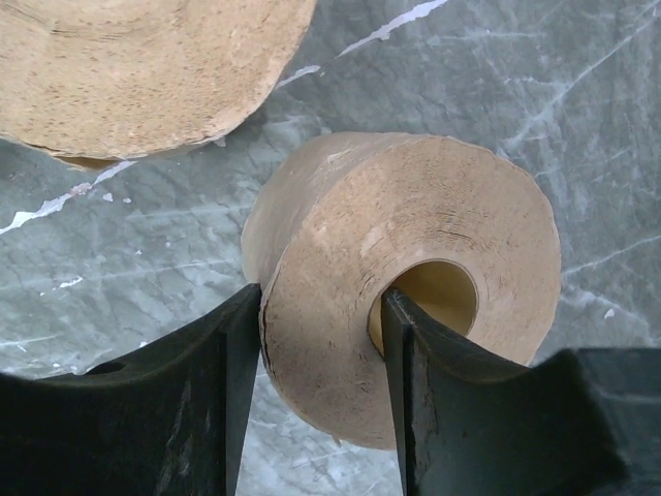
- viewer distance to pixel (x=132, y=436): 5.4 centimetres
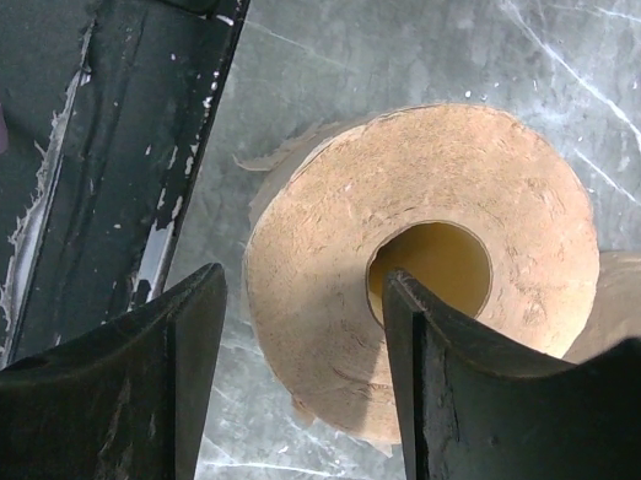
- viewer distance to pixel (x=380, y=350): 15.5 centimetres
